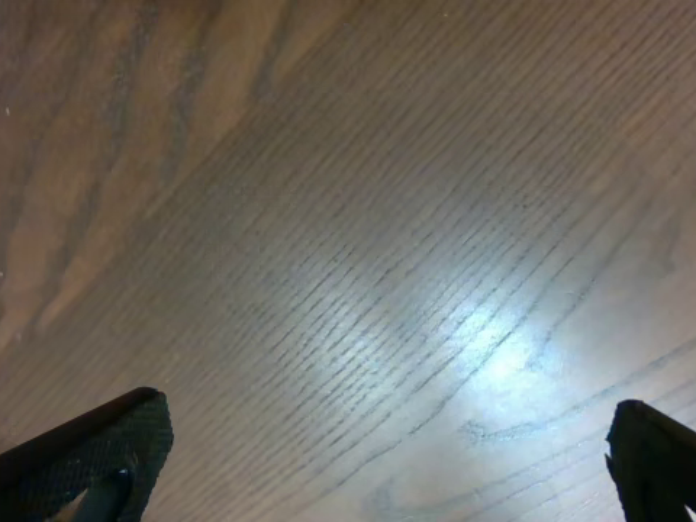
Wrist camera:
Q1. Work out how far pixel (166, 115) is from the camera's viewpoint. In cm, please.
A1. 18.3

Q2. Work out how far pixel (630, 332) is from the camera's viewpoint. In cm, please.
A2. 21.8

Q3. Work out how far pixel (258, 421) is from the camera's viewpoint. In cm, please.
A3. 24.1

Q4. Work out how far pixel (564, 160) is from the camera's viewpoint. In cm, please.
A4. 18.6

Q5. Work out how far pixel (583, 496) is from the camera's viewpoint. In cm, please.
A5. 26.2

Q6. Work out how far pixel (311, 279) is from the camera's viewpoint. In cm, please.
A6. 20.9

